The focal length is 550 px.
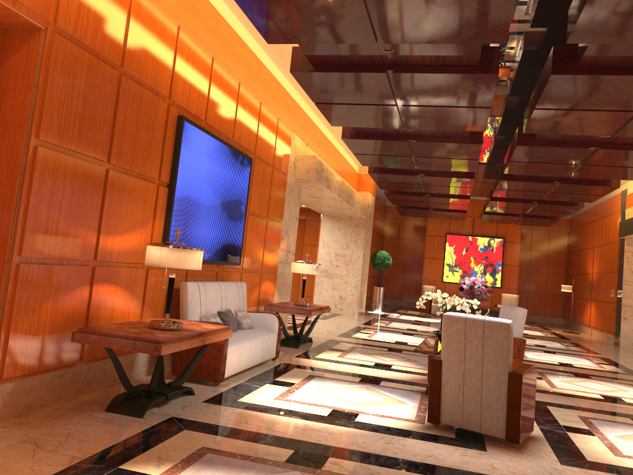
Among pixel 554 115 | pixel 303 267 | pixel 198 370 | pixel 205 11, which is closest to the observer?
pixel 198 370

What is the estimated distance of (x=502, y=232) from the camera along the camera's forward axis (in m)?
19.1

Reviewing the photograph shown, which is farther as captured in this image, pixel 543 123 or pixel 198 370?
pixel 543 123

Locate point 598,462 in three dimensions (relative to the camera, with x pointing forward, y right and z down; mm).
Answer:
(4029, 2075, 1818)

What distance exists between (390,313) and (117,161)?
547 inches

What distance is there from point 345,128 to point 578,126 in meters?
3.41

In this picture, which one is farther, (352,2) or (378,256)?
(378,256)

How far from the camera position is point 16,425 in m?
3.57

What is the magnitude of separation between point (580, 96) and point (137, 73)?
4456mm

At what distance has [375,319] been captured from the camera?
14511 mm

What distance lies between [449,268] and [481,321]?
15.5 meters

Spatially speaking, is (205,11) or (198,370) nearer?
(198,370)

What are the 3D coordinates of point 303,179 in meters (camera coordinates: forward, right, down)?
(9.76, -0.23, -0.64)

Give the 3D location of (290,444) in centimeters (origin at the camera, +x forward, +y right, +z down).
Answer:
(374, -18, 156)

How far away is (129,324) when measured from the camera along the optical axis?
4.44 m

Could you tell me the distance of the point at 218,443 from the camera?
3.61 meters

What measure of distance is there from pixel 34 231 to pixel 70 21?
1.51 metres

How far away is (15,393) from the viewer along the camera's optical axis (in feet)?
12.3

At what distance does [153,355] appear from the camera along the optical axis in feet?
17.9

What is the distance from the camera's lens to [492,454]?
156 inches

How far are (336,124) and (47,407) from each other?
5.23m

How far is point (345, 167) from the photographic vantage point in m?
13.8

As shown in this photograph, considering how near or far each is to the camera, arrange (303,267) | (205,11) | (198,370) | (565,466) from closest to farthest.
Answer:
(565,466)
(198,370)
(205,11)
(303,267)
